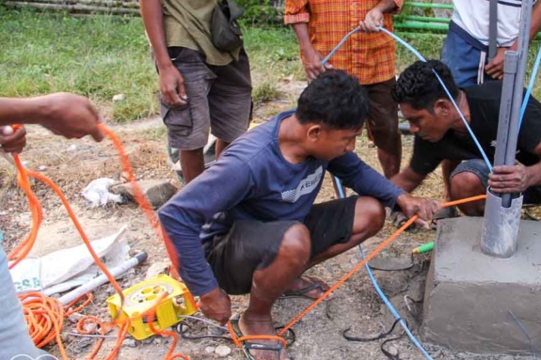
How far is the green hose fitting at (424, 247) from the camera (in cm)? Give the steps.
Opposite edges: (411, 252), (434, 245)
Physical size ≈ 11.9 cm
Size in pixels = √((434 - 411)² + (252 - 245)²) = 24 px
Focal length ≈ 650 px
Distance from the camera = focal length × physical size / size in pixels = 650 × 11.9 / 24 = 322.3 cm
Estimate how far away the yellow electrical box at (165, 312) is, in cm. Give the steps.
Opposite edges: (113, 318), (183, 284)
Physical size ≈ 34.0 cm
Size in pixels = √((183 - 113)² + (318 - 284)²) = 78 px
Distance from the camera = focal length × physical size / size in pixels = 650 × 34.0 / 78 = 283.3 cm
